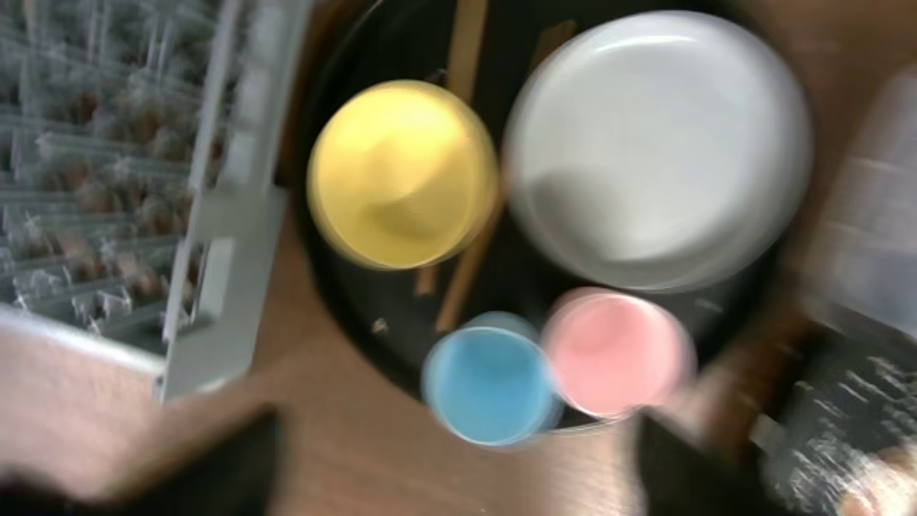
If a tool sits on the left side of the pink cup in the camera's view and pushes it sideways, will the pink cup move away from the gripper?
Yes.
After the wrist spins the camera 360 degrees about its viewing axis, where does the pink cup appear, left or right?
Right.
